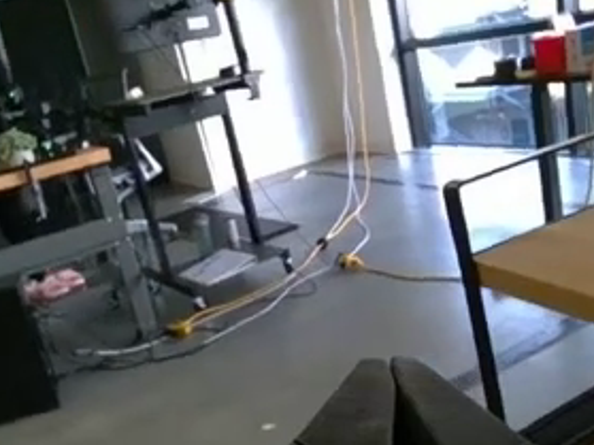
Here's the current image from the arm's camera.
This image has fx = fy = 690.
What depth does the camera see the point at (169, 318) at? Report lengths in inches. 118.6 inches
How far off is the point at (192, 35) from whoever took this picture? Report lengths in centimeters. 296.3 centimeters
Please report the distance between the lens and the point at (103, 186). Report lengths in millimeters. 2853 millimeters
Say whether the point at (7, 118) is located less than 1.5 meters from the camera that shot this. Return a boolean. false
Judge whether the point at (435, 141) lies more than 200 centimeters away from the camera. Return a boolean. true
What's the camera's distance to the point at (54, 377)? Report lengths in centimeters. 270.6 centimeters
